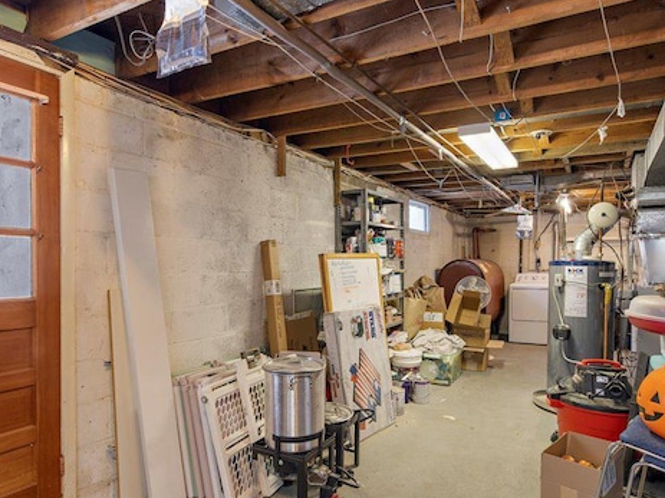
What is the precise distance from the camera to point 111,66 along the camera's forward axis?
2507mm

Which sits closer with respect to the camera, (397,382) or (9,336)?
(9,336)

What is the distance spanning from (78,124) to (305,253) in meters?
2.03

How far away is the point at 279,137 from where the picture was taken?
3.50 meters

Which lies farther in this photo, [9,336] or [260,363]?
[260,363]

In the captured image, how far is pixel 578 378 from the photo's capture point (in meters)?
2.76

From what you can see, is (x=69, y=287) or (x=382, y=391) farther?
(x=382, y=391)

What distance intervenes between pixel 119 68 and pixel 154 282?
1.20 metres

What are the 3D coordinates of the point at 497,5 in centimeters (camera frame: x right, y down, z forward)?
(70, -103, 186)

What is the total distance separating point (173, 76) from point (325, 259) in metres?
1.59

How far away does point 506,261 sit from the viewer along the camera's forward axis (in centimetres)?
818

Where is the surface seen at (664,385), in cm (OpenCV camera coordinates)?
(145, 60, 178)

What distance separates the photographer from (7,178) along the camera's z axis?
198 centimetres

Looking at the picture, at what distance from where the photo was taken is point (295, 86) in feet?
9.64

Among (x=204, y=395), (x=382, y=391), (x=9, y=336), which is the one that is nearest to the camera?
(x=9, y=336)

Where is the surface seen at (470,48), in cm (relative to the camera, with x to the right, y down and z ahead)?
(73, -105, 231)

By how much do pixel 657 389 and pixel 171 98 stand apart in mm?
2973

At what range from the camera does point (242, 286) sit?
311cm

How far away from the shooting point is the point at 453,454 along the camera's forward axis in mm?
2785

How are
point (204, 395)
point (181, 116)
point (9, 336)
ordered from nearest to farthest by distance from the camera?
1. point (9, 336)
2. point (204, 395)
3. point (181, 116)

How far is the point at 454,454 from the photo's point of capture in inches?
110

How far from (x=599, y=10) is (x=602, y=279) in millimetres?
2831

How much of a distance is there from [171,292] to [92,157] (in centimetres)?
84
